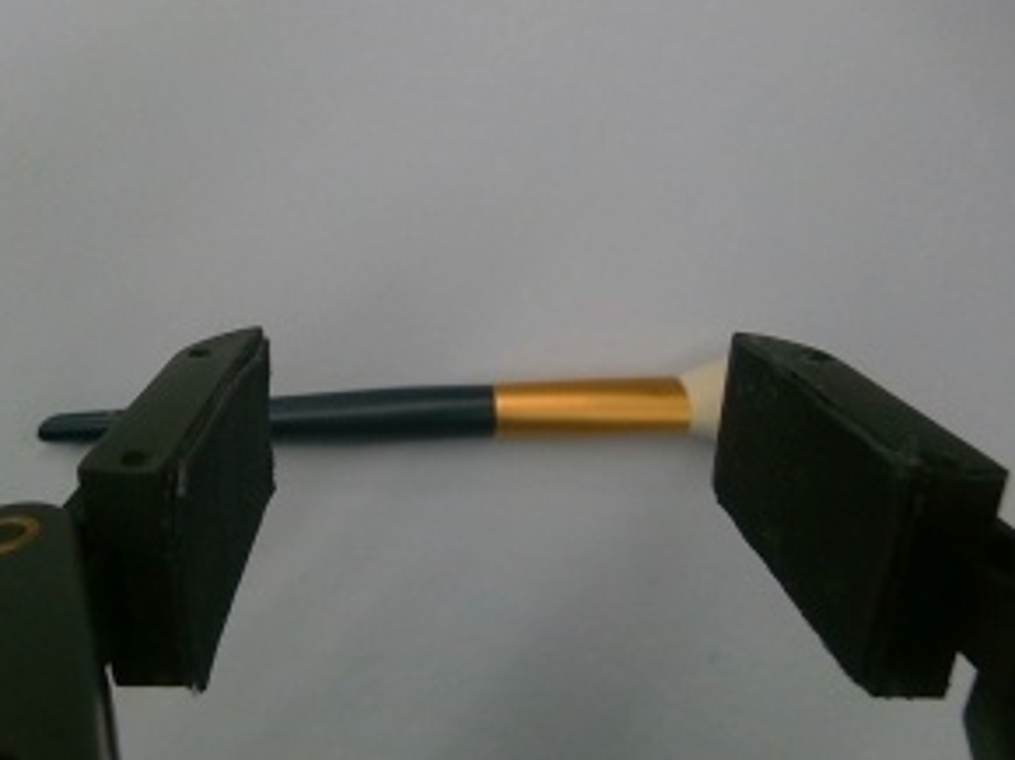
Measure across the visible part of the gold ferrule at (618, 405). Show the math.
Physical span ≈ 4.6 cm
Opposite edges: (495, 409), (687, 404)
Span in the image = √((687 - 495)² + (409 - 404)²) = 192 px
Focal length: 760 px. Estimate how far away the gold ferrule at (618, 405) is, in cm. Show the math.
Distance = focal length × physical span / span in the image = 760 × 4.6 / 192 = 18.2 cm
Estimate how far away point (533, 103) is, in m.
0.21
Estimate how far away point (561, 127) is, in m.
0.20
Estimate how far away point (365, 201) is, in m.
0.20
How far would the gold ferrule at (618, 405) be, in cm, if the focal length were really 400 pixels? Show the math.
Distance = focal length × physical span / span in the image = 400 × 4.6 / 192 = 9.6 cm
